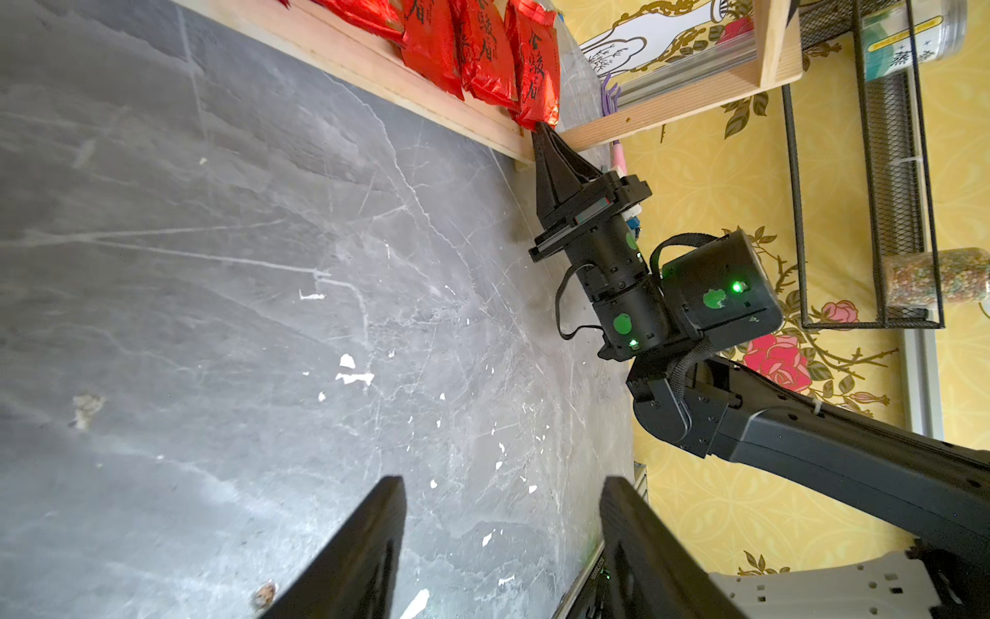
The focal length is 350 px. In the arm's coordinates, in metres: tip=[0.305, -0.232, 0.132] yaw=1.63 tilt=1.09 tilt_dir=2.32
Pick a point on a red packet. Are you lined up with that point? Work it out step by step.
Red packet: pixel (428, 39)
Spot straight below the gripper: (278, 433)
Offset right in the picture ≈ 0.052 m
Offset up in the picture ≈ 0.213 m
Picture right, in the arm's axes = (cos(yaw), sin(yaw)) = (cos(1.63), sin(1.63)) = (-0.059, 0.998)
Picture up, in the arm's axes = (-sin(yaw), cos(yaw)) = (-0.998, -0.059)
Move = offset right * picture right + offset up * picture up = 0.052 * (-0.059, 0.998) + 0.213 * (-0.998, -0.059) = (-0.216, 0.039) m
Goal = tip + move = (0.305, -0.232) + (-0.216, 0.039) = (0.089, -0.193) m
Length of the move = sqrt((-0.216)^2 + 0.039^2) = 0.219 m
Lined up (within 0.02 m)? 0.219 >= 0.02, so no
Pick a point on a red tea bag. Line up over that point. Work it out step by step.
Red tea bag: pixel (486, 65)
Spot straight below the gripper: (278, 433)
Offset right in the picture ≈ 0.096 m
Offset up in the picture ≈ 0.222 m
Picture right, in the arm's axes = (cos(yaw), sin(yaw)) = (cos(1.63), sin(1.63)) = (-0.059, 0.998)
Picture up, in the arm's axes = (-sin(yaw), cos(yaw)) = (-0.998, -0.059)
Move = offset right * picture right + offset up * picture up = 0.096 * (-0.059, 0.998) + 0.222 * (-0.998, -0.059) = (-0.227, 0.083) m
Goal = tip + move = (0.305, -0.232) + (-0.227, 0.083) = (0.078, -0.149) m
Length of the move = sqrt((-0.227)^2 + 0.083^2) = 0.242 m
Lined up before the move (within 0.02 m)? 0.242 >= 0.02, so no
